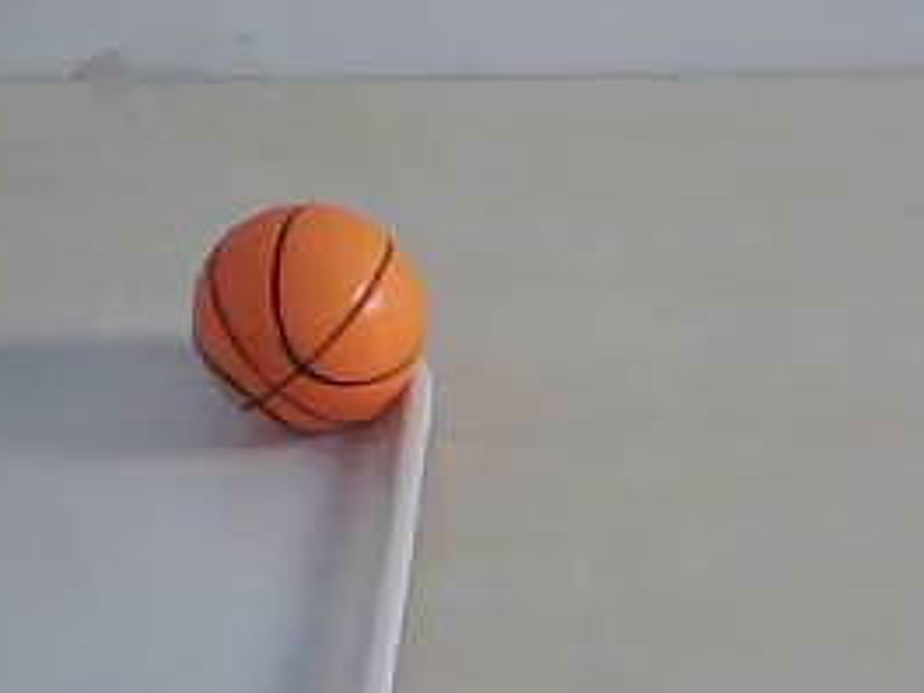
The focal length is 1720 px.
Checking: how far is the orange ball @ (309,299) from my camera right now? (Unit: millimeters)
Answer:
~423 mm
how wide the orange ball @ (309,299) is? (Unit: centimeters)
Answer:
~5.6 cm
